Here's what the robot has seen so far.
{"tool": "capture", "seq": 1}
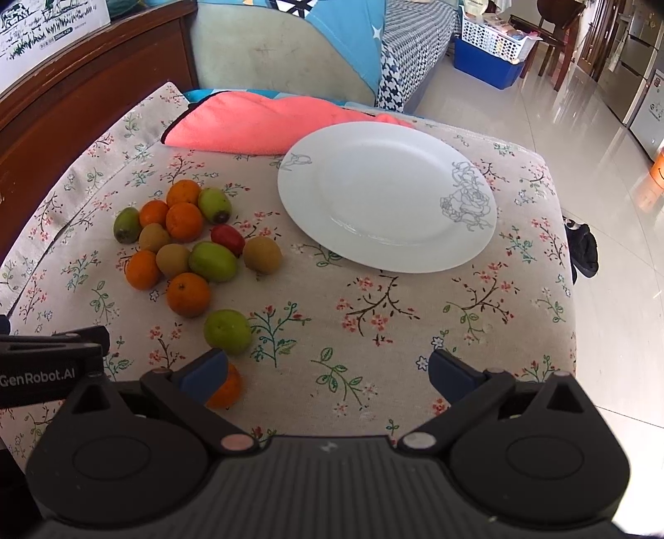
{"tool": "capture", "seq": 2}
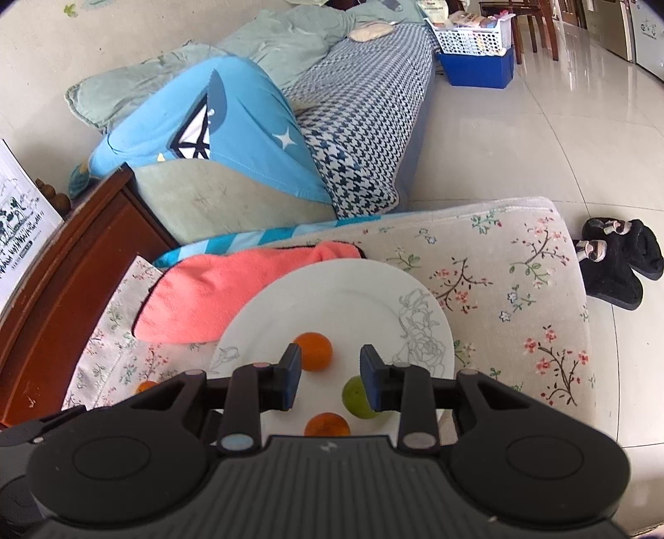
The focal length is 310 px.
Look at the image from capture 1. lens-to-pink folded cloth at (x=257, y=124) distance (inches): 12.0
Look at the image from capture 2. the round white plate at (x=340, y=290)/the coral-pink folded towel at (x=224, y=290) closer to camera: round white plate
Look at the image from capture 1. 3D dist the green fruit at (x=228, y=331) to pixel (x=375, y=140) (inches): 10.0
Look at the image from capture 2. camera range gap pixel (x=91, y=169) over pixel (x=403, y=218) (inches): 5.0
